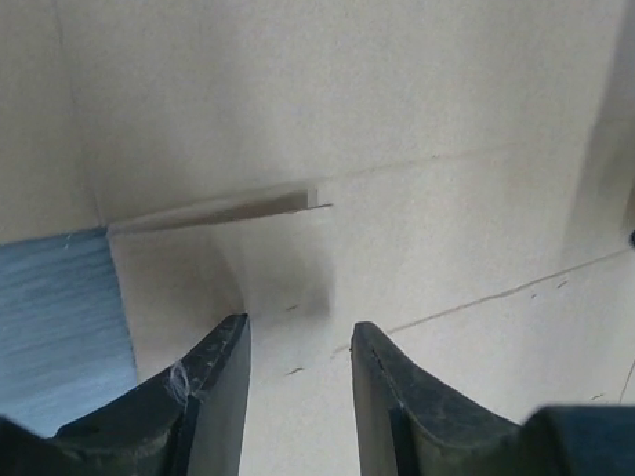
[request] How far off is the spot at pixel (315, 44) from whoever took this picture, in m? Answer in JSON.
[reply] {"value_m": 0.135}
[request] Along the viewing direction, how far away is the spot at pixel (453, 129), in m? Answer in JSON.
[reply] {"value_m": 0.167}
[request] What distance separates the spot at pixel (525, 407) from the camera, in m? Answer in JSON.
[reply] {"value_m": 0.260}
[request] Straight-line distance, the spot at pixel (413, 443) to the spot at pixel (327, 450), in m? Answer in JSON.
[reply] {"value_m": 0.147}
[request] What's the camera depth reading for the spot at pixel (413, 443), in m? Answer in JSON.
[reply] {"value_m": 0.067}
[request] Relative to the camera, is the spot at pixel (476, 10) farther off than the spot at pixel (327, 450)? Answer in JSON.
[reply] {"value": false}
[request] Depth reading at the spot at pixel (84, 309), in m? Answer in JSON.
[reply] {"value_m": 0.133}
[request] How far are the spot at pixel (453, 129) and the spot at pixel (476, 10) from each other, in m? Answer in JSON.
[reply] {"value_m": 0.033}
